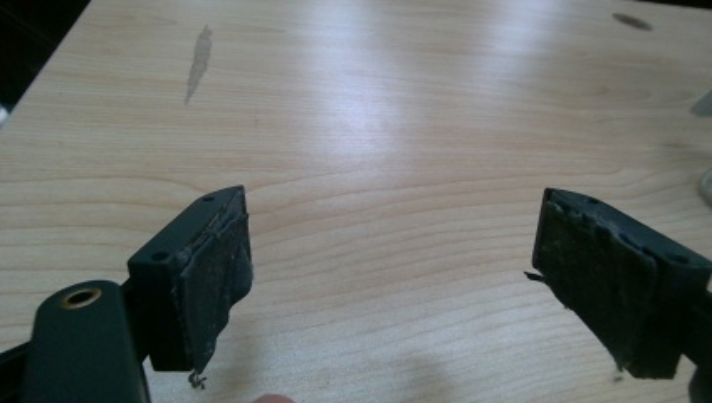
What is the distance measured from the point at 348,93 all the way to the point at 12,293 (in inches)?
6.92

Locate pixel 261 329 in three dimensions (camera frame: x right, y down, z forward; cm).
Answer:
(-3.1, 4.1, 11.7)

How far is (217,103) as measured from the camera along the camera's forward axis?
0.629ft

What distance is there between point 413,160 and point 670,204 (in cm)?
14.7

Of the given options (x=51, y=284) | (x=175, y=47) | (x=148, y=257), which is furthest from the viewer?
(x=175, y=47)

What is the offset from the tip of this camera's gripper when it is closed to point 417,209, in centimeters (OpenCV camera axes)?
(1.8, -0.4, 5.2)

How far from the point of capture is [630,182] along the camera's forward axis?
20.8 centimetres

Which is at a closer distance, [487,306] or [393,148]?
[487,306]

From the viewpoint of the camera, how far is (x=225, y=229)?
3.18 inches

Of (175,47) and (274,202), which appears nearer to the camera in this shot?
(274,202)

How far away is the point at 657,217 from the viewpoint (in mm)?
190

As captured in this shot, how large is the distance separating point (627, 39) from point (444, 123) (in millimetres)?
321

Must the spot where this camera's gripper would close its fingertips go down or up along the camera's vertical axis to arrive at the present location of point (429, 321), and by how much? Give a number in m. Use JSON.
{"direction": "down", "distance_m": 0.035}

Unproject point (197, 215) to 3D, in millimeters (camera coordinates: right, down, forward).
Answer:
(-35, 3, 79)

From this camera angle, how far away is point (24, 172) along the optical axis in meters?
0.142

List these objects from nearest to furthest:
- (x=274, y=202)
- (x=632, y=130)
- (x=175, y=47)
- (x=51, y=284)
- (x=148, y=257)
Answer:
(x=148, y=257), (x=51, y=284), (x=274, y=202), (x=175, y=47), (x=632, y=130)

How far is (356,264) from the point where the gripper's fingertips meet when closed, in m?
0.033

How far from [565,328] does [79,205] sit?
0.189m

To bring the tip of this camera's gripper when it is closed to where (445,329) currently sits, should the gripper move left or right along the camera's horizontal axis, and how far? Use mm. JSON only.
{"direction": "right", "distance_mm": 22}

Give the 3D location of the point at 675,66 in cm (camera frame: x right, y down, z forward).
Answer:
(31.3, -13.3, 35.5)

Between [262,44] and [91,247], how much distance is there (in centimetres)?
17.0

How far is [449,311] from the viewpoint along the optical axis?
133mm

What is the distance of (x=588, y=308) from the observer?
0.081 m

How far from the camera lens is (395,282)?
13.7 cm

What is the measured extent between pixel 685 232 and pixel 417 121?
0.493 feet

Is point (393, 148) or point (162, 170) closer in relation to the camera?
point (162, 170)

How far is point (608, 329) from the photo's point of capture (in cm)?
7.5
